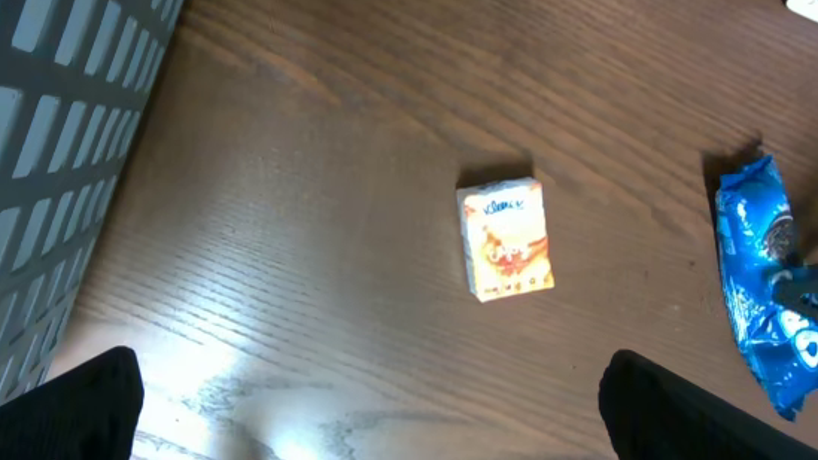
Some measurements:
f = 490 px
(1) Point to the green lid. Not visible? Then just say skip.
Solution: skip
(2) blue Oreo pack visible? Reply YES or NO.
Solution: YES
(3) How wide must the gripper open to fit around the small orange box in cm? Round it. Use a full sentence. Not visible? Then just say skip.
Solution: The estimated width of the small orange box is 5 cm.
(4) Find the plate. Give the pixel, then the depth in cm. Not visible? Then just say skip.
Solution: skip
